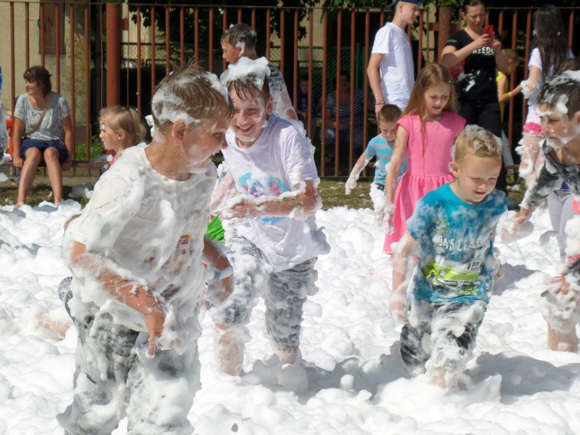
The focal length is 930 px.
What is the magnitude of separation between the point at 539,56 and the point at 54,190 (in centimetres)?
497

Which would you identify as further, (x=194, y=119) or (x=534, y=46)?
(x=534, y=46)

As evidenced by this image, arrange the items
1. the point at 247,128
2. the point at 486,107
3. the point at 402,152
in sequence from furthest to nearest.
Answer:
1. the point at 486,107
2. the point at 402,152
3. the point at 247,128

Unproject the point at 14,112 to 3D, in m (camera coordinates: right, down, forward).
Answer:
(-2.93, -1.11, 9.90)

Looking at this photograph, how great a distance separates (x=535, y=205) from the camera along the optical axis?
16.9 feet

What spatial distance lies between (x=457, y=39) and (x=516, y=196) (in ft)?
9.30

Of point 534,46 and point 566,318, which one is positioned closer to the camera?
point 566,318

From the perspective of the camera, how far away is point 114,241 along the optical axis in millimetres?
3134

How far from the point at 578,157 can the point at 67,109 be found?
6461 millimetres

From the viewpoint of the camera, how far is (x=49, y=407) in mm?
4281

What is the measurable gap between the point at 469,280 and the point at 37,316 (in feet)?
8.53

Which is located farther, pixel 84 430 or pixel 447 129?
pixel 447 129

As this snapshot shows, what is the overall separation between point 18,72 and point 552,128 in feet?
42.7

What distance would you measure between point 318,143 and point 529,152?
614 cm

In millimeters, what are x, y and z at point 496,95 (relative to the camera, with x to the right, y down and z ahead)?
(1725, -1023, 7850)

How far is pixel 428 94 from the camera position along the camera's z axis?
20.2 ft

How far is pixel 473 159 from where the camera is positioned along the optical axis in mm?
4423

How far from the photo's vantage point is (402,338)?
184 inches

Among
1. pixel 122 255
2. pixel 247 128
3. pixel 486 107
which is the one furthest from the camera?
pixel 486 107

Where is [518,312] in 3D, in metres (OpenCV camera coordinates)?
(1.44, 0.60, 5.92)

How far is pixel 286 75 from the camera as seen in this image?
17267mm

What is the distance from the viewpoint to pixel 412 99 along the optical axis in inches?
247

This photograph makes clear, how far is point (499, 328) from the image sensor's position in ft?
18.3
